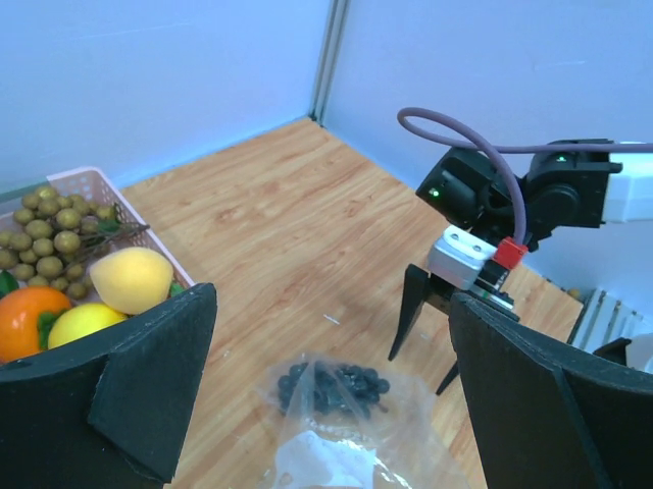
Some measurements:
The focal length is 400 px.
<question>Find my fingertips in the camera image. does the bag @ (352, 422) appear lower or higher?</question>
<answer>Lower.</answer>
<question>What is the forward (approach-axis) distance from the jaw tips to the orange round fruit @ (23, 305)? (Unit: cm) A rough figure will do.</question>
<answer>14 cm.</answer>
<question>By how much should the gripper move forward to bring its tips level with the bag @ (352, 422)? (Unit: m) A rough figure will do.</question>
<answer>0.07 m.</answer>
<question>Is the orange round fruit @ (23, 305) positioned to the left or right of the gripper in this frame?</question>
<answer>Left.</answer>
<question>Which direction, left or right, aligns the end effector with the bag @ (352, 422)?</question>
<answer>Right.</answer>
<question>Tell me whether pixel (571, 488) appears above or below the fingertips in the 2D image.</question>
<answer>Below.</answer>
